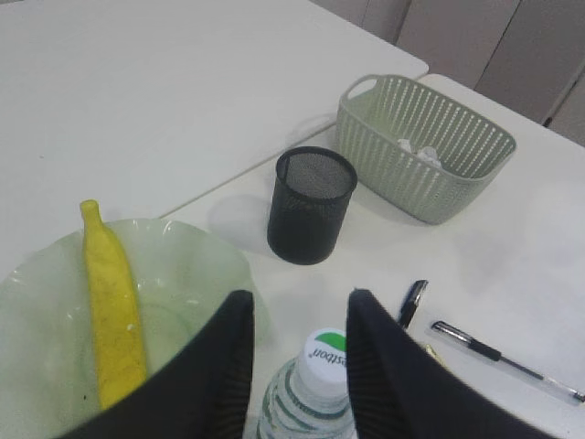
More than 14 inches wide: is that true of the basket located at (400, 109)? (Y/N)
N.
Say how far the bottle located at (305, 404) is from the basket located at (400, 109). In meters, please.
About 0.513 meters apart.
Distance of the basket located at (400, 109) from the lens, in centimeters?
Somewhere near 66.6 centimeters.
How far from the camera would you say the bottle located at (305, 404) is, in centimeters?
Roughly 24.3 centimeters from the viewpoint.
